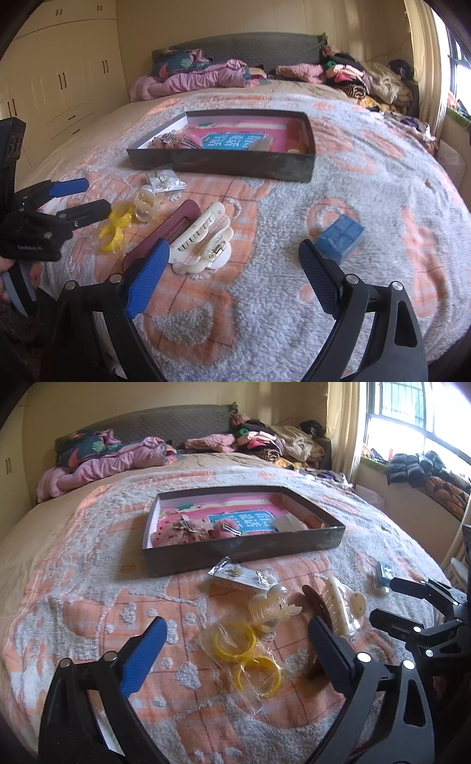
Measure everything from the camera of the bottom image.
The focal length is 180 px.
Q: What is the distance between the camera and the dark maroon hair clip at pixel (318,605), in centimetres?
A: 17.8 centimetres
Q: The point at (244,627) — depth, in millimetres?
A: 154 millimetres
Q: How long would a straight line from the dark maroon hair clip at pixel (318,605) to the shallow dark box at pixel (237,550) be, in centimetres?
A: 11.3 centimetres
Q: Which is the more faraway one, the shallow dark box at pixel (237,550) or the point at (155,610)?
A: the shallow dark box at pixel (237,550)
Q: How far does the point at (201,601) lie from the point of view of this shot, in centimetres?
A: 18.2 centimetres
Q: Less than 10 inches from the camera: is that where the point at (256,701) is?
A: yes
